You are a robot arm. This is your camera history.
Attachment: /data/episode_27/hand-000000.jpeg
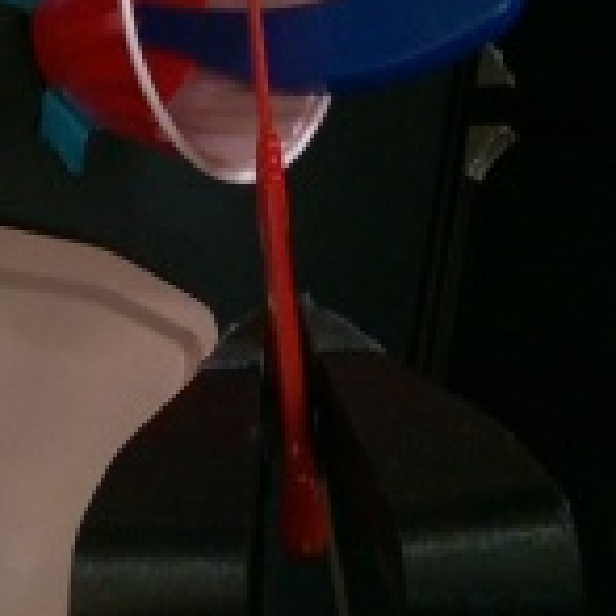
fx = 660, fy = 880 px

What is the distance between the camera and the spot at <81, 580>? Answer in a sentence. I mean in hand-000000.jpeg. From where the picture was taken, the spot at <81, 580> is about 71 mm away.
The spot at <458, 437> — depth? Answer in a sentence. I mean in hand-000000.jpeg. The distance from the camera to the spot at <458, 437> is 89 mm.
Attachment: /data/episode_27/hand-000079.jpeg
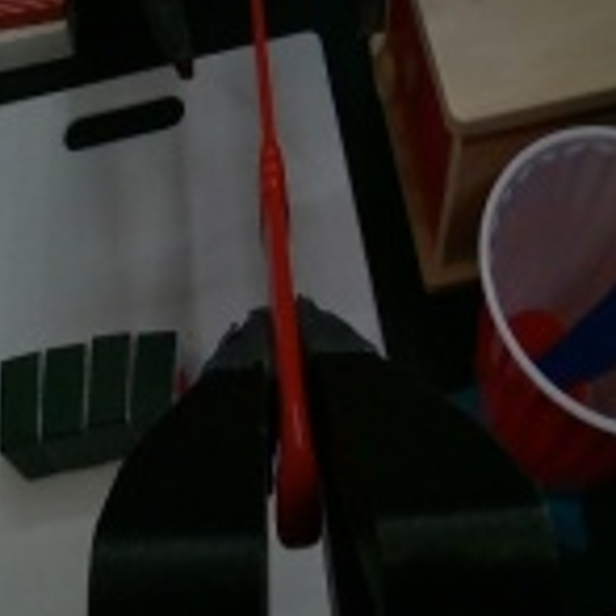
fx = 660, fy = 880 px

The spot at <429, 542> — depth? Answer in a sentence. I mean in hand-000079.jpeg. The camera sees the spot at <429, 542> at a depth of 75 mm.
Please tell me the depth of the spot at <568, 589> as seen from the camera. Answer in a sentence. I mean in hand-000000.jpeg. The picture puts the spot at <568, 589> at a depth of 76 mm.
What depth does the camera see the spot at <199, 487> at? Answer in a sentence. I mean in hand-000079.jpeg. The spot at <199, 487> is at a depth of 81 mm.
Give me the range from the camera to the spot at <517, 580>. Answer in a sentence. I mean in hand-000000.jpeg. The camera is separated from the spot at <517, 580> by 75 mm.
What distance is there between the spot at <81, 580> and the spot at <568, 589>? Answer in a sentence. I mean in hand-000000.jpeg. The distance of the spot at <81, 580> from the spot at <568, 589> is about 53 mm.
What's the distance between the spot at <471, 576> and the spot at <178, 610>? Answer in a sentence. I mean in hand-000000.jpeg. A string stretched from the spot at <471, 576> to the spot at <178, 610> would measure 32 mm.
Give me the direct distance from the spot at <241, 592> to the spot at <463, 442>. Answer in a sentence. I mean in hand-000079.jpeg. The segment joining the spot at <241, 592> and the spot at <463, 442> has a length of 34 mm.
